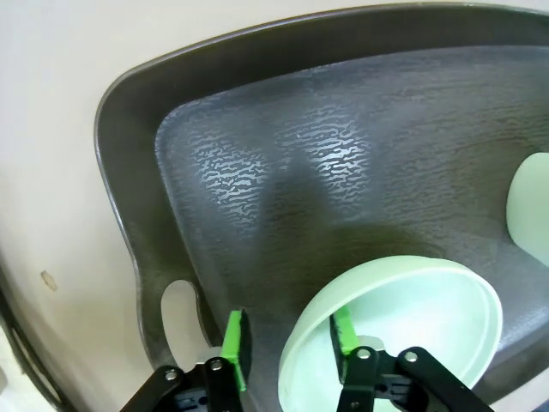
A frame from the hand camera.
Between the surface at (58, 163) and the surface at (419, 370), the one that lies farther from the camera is the surface at (58, 163).
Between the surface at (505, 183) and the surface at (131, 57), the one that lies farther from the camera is the surface at (505, 183).
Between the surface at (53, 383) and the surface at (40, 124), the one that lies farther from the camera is the surface at (53, 383).
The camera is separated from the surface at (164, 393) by 8 cm.
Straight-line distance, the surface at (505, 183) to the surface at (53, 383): 35 cm.
